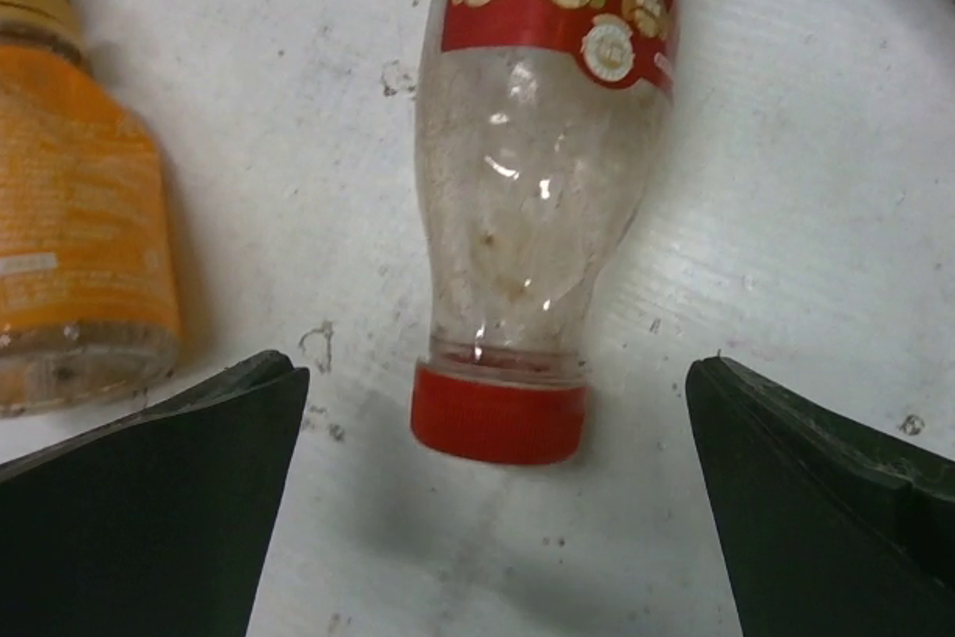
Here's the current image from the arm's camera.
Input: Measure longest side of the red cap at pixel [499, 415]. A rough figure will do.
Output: 4 cm
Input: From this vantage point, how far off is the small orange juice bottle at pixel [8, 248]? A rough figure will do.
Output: 15 cm
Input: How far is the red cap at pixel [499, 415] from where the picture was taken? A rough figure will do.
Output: 14 cm
